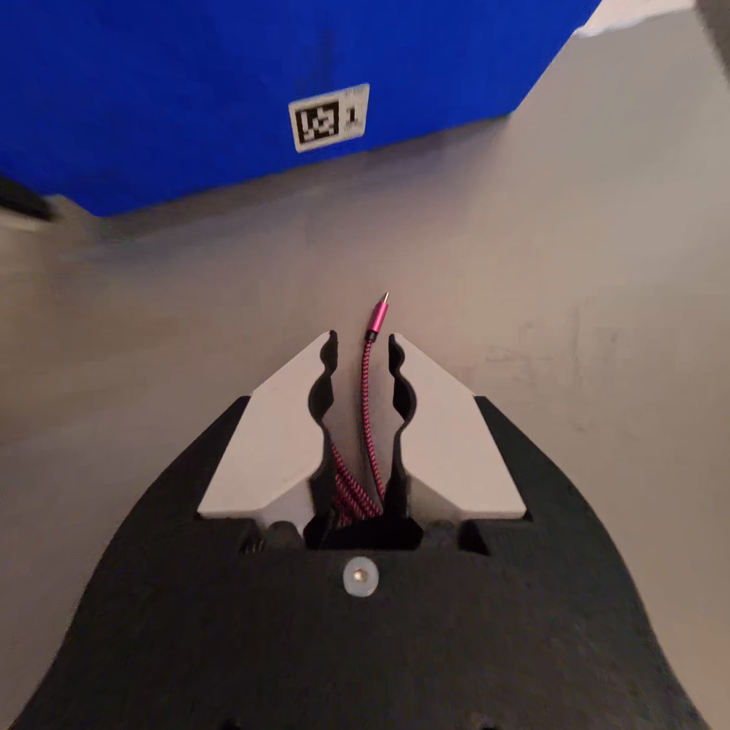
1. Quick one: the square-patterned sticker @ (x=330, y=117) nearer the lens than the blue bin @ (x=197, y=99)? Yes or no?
no
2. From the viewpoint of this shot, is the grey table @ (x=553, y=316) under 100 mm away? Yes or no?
no
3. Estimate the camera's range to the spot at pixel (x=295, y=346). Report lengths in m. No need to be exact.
Its depth is about 0.17 m.
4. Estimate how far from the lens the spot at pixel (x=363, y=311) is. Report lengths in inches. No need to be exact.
Depth: 7 in.
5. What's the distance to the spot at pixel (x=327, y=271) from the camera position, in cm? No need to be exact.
18 cm or so.
